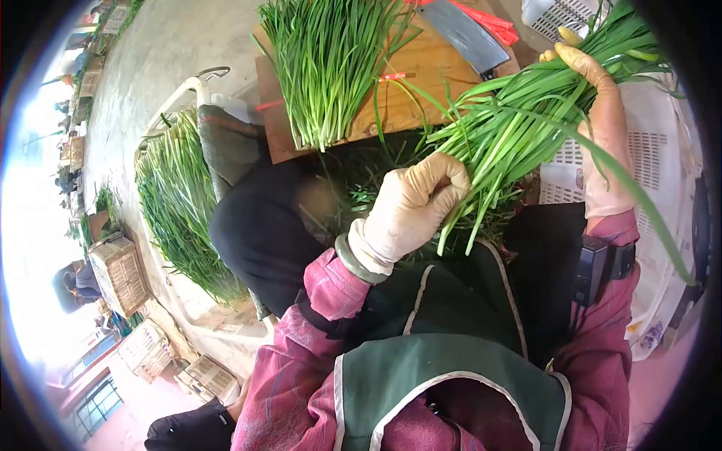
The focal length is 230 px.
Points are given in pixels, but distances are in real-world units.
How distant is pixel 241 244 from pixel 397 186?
0.719ft

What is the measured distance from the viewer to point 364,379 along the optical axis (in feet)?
0.552

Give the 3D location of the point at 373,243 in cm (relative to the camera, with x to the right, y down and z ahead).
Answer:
(1.4, 1.2, 22.4)

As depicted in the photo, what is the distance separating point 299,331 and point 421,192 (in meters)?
0.201

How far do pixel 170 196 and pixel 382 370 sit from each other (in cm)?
62.6

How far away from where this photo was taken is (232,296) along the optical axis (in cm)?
69.6

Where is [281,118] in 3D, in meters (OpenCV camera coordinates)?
(-0.180, -0.260, 0.465)

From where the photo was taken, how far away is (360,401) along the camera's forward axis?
0.480 ft

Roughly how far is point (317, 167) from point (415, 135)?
25.6cm

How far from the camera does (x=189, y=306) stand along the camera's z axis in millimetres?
660

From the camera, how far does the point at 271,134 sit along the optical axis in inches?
18.83

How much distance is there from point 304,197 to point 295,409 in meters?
0.483

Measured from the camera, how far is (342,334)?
0.851 ft

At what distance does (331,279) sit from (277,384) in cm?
13.8

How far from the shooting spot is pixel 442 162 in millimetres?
190

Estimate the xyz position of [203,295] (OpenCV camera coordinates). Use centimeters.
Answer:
(-58.3, 24.2, 69.3)

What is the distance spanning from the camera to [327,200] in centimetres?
59.2

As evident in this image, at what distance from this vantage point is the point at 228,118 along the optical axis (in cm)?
41.3
